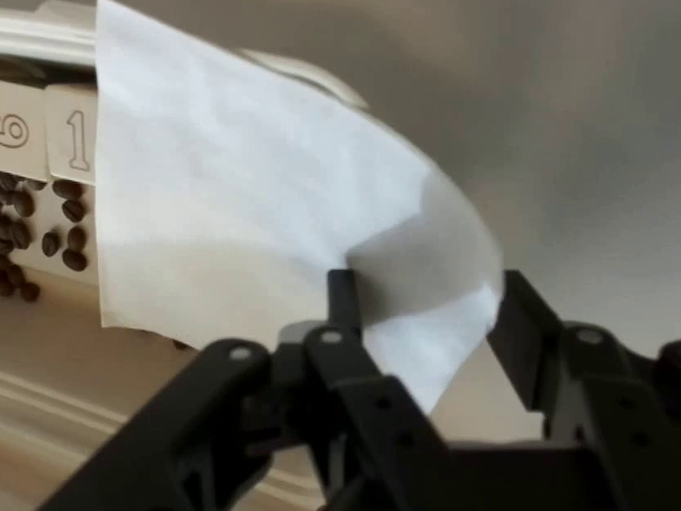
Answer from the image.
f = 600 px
**Question:** Which of these is closer to the viewer: the surface at [33, 247] or the white napkin at [242, 193]?
**Answer:** the white napkin at [242, 193]

**Question:** between the surface at [462, 306] and the surface at [34, 297] which is further from camera
**Answer:** the surface at [34, 297]

**Question:** what is distance between the surface at [462, 306] and the white napkin at [242, 193]
**Answer:** 6.6 cm

**Question:** camera to the surface at [368, 291] distance pls
**Answer:** 16.2 cm

**Question:** Verify: the surface at [459, 440] has smaller depth from the camera than the surface at [207, 159].
**Answer:** no

**Question:** Please report the distance between the lens and the surface at [293, 43].
**Answer:** 18.7 cm

**Question:** In the actual world, the surface at [293, 43] is how far from the surface at [459, 440]?
**Answer:** 15.7 cm

**Question:** The surface at [368, 291] and the surface at [34, 297]: distance?
**Answer:** 19.3 cm

